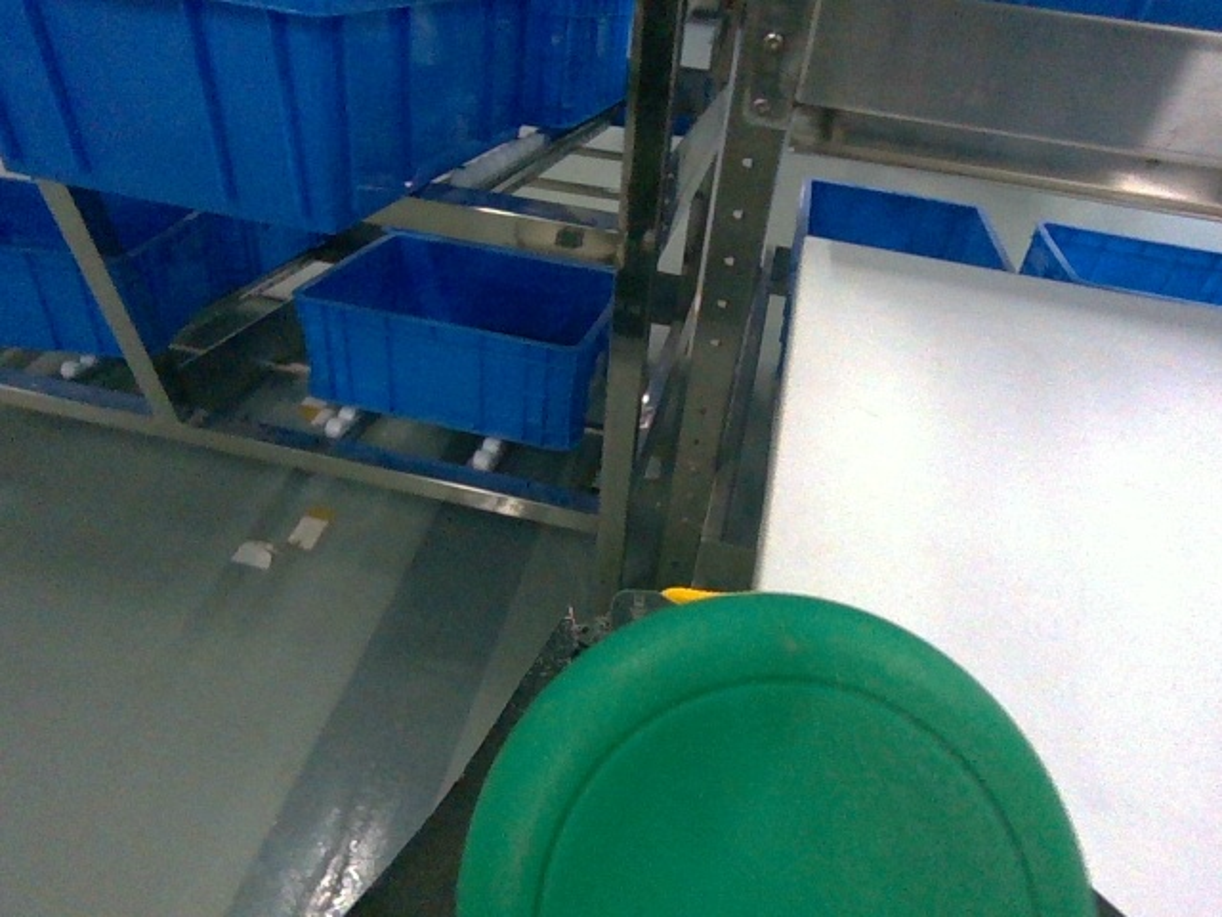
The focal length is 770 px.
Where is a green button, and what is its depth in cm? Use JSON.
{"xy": [774, 776], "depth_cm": 7.2}
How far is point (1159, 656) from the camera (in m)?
0.362
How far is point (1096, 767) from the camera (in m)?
0.320
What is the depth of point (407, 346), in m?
1.082
